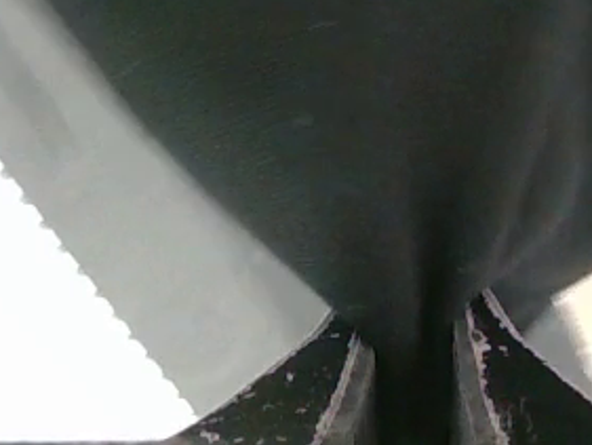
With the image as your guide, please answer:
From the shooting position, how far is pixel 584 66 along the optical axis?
256 mm

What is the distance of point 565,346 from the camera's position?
33.6 cm

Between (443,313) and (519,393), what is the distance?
0.120 feet

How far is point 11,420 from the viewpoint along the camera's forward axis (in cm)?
34.9

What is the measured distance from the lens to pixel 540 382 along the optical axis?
0.297ft

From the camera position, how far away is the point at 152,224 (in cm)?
30.1

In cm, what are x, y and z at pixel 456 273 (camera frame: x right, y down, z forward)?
(2.6, 0.8, 13.5)

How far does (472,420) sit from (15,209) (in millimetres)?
244

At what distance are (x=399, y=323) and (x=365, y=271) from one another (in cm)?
2.3

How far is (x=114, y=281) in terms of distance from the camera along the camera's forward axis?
0.314 m

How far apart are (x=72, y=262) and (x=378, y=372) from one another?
0.231m

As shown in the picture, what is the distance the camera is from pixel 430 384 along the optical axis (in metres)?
0.122

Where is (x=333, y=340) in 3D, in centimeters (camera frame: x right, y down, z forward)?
(0.5, 1.5, 10.7)

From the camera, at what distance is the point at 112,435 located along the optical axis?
35.1cm

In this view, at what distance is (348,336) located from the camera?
4.26 inches

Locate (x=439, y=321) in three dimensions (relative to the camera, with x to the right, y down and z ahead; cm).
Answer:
(2.2, 1.5, 12.6)
